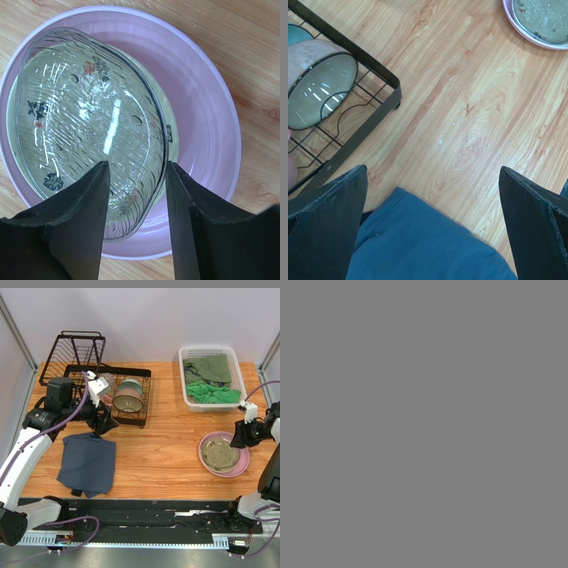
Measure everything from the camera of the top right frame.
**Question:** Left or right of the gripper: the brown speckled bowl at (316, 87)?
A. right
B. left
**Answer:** B

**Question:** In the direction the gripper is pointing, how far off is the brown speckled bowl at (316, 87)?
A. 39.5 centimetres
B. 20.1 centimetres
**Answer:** B

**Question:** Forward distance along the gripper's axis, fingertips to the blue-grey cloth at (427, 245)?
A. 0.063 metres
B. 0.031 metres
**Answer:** B

